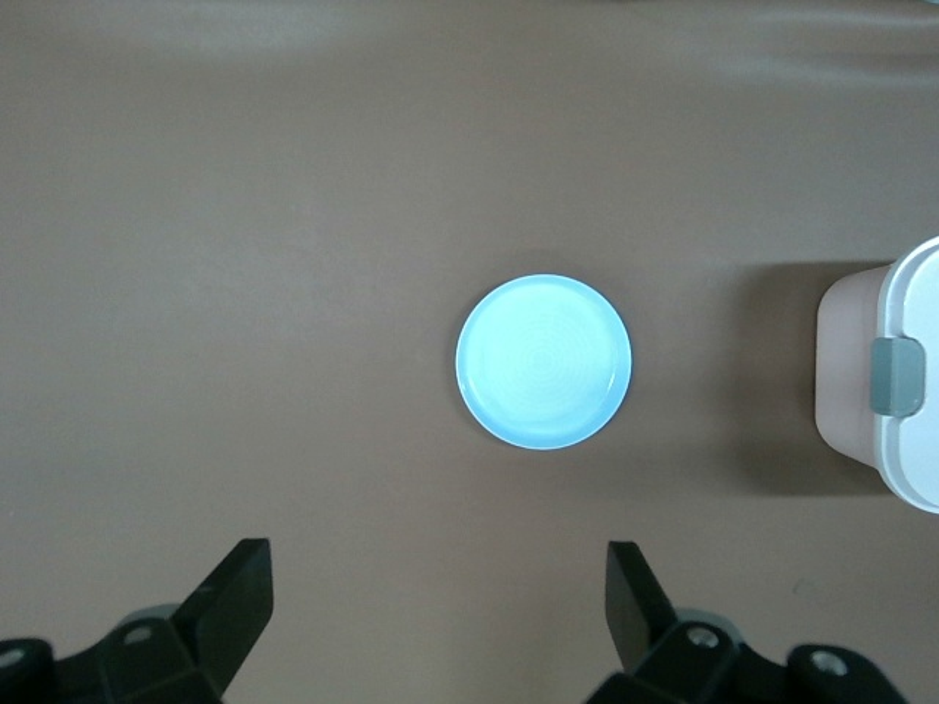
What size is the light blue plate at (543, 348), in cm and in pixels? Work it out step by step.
True size ≈ 18.6 cm
Edges: (544, 275), (544, 449)
Size in the image = 449 - 275 = 174 px
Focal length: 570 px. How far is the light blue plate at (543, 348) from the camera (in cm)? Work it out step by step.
Distance = focal length × true size / size in the image = 570 × 18.6 / 174 = 60.9 cm
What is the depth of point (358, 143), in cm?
60.6
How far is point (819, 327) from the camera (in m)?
0.609
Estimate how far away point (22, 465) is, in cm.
62.1
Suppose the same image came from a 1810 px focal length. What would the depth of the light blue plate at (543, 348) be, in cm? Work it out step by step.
Distance = focal length × true size / size in the image = 1810 × 18.6 / 174 = 193.5 cm
